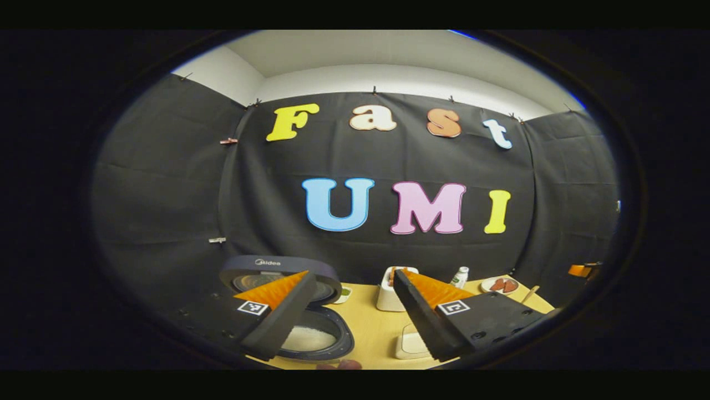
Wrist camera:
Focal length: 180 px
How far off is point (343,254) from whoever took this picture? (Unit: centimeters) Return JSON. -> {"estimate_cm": 81}
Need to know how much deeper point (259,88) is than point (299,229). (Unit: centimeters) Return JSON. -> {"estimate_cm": 13}
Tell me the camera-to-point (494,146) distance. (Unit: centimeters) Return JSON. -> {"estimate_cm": 73}
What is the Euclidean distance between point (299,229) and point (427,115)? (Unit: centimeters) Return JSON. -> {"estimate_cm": 94}
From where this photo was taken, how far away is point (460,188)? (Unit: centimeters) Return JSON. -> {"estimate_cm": 75}
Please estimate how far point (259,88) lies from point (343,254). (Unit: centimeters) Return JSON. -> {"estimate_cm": 147}
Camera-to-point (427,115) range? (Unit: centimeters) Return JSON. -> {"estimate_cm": 76}
